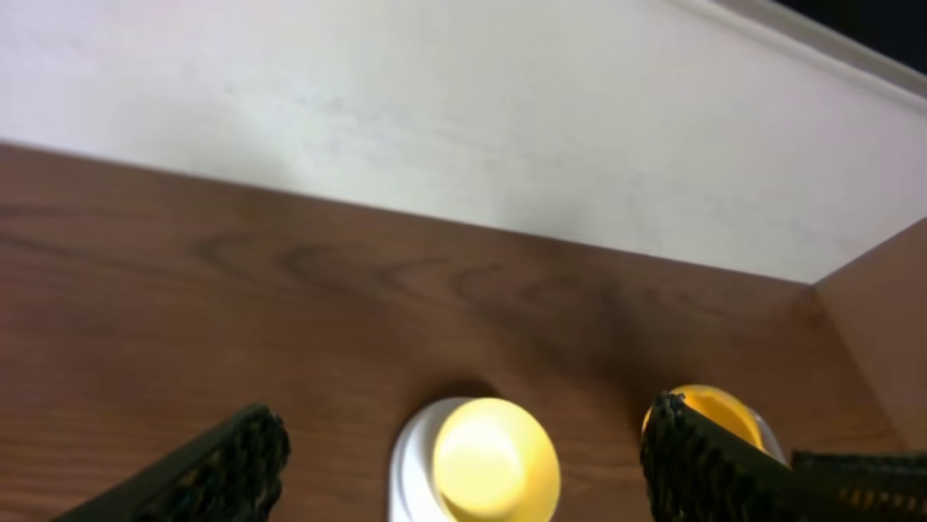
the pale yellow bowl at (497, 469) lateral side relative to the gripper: Right
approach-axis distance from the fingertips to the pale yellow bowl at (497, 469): 244 mm
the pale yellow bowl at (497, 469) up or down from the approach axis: Down
